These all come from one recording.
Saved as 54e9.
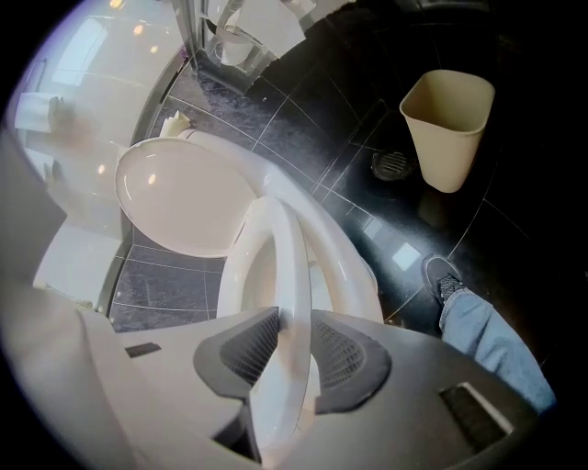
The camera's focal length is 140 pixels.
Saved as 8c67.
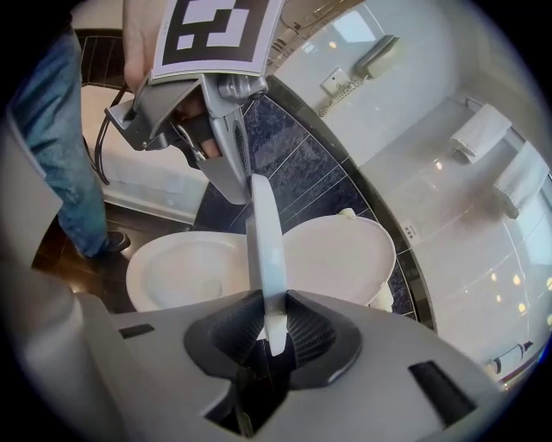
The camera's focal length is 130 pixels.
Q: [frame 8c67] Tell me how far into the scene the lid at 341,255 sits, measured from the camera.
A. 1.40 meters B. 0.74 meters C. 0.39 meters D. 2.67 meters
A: C
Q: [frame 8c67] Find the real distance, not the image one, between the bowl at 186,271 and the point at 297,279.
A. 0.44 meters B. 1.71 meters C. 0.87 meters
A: A
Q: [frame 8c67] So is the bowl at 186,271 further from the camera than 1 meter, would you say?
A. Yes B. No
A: B
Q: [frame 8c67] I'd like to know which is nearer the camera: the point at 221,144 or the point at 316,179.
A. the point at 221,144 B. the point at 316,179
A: A
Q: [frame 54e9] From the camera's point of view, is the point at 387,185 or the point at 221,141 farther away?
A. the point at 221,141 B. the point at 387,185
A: B
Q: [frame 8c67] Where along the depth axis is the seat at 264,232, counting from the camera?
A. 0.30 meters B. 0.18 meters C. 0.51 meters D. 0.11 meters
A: D
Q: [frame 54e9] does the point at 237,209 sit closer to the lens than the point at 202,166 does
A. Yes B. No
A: B
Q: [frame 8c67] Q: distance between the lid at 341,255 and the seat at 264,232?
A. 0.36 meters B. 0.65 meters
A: A
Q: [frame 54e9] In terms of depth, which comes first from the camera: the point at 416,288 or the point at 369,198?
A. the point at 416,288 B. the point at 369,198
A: A
